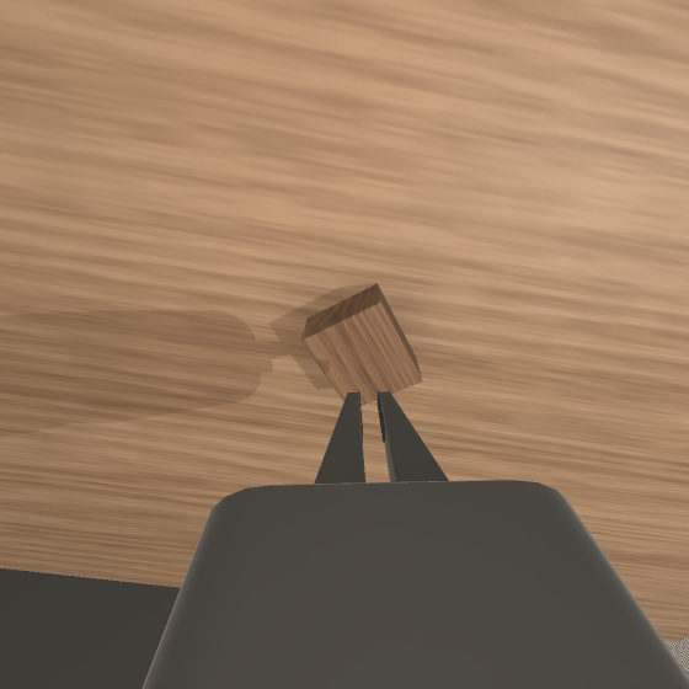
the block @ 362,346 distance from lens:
176mm.
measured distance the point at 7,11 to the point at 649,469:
442mm.
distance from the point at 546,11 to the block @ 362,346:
152mm.
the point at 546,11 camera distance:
130mm.
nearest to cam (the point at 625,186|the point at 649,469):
The point at 625,186.
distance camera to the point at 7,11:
134mm.
